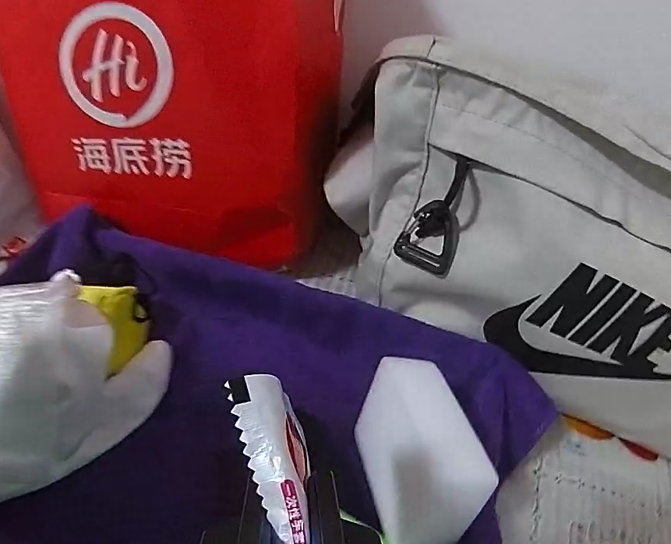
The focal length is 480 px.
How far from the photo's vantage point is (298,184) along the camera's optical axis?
29.9 cm

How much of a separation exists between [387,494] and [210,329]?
0.513 ft

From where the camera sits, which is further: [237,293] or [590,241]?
[237,293]

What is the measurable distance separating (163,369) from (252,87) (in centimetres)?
16.7

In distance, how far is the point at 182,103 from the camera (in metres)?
0.266

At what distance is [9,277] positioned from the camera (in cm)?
28.1

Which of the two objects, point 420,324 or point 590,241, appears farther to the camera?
point 420,324

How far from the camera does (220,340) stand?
0.285 meters

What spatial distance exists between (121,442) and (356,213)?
194 mm

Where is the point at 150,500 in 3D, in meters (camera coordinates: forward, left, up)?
(0.200, 0.089, -0.109)

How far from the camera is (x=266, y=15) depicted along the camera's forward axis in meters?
0.228

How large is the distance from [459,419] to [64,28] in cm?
31.6

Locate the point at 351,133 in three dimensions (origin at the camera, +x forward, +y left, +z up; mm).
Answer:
(324, -12, 97)

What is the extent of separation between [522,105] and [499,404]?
154mm

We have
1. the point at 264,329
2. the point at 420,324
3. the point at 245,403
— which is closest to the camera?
the point at 245,403

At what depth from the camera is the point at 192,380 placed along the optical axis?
10.26 inches

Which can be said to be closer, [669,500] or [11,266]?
[669,500]

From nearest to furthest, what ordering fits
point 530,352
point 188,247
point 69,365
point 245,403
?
point 245,403 < point 69,365 < point 530,352 < point 188,247

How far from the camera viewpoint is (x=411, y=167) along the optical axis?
26.4cm

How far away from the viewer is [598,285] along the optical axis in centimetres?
22.3

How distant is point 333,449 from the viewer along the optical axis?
0.762 ft

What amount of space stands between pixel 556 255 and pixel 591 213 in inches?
1.17

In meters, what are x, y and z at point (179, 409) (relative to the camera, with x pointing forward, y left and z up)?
(0.245, 0.085, -0.074)
